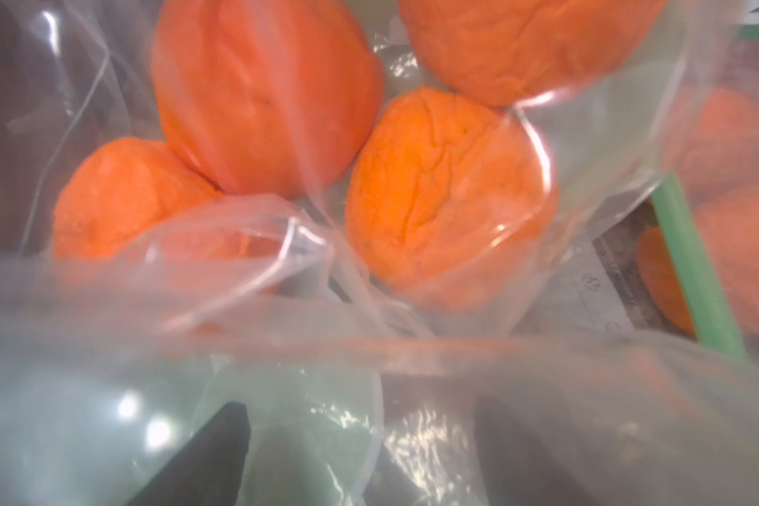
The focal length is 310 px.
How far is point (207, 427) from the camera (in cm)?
7.8
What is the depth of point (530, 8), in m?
0.079
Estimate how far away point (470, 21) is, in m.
0.088
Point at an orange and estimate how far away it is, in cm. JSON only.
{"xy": [267, 71], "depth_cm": 9.1}
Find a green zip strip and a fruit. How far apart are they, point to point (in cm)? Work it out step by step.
Green zip strip: at (717, 329), depth ≈ 10.8 cm
Fruit: at (518, 28), depth ≈ 8.3 cm
Gap across the image ≈ 11.5 cm
Depth gap = 10.8 - 8.3 = 2.5 cm
Straight-line distance = √(gap across the image² + depth gap²) = √(11.5² + 2.5²) = 11.8 cm
